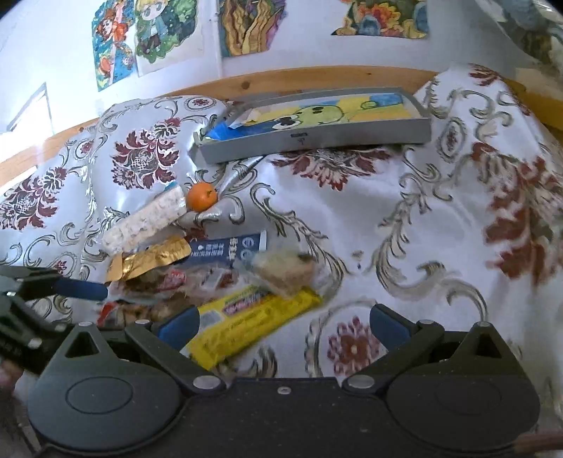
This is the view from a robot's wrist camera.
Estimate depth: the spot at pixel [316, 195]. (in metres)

0.293

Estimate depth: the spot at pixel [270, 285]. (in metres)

0.202

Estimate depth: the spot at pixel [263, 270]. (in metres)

0.202

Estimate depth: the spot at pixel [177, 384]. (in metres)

0.052

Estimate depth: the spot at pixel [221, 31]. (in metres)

0.520

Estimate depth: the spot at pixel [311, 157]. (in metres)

0.321

